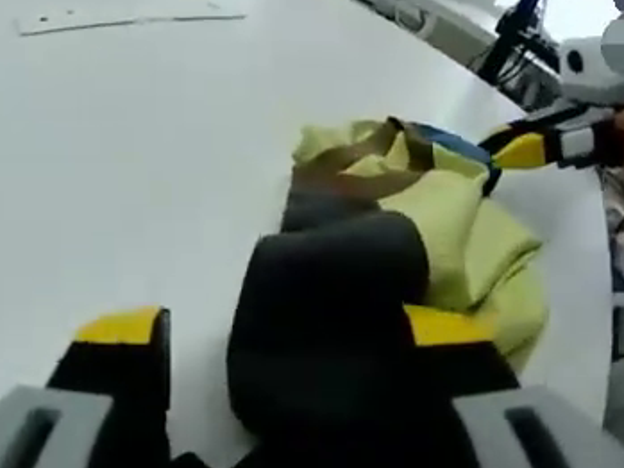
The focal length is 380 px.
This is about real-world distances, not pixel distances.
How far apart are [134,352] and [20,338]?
82mm

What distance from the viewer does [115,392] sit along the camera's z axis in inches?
2.83

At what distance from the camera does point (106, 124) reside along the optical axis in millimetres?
217

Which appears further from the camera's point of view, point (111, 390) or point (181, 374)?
point (181, 374)

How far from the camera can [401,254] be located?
0.146 m

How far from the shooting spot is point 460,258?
0.559 feet

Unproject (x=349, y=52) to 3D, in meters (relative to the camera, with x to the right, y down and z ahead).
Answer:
(0.056, -0.247, 0.480)

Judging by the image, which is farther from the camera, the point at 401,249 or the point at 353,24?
the point at 353,24

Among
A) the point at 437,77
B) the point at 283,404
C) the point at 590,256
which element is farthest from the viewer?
the point at 437,77

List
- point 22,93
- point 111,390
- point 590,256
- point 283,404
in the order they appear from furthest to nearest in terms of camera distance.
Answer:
1. point 590,256
2. point 22,93
3. point 283,404
4. point 111,390

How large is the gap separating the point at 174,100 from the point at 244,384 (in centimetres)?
21.8

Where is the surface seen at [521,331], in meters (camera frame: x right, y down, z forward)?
(0.115, 0.059, 0.184)

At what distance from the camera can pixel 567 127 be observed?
0.265 m

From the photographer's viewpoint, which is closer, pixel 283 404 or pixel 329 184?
pixel 283 404

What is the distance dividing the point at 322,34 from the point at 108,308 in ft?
1.583

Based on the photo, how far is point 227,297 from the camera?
17.8 centimetres

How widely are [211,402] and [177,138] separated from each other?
0.559ft

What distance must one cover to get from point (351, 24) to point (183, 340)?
626 mm

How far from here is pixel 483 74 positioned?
862 millimetres

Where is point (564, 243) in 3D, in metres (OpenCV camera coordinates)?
(0.276, 0.025, 0.352)

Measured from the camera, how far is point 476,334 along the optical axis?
4.10 inches

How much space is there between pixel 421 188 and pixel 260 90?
186mm

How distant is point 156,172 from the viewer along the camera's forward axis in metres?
0.210
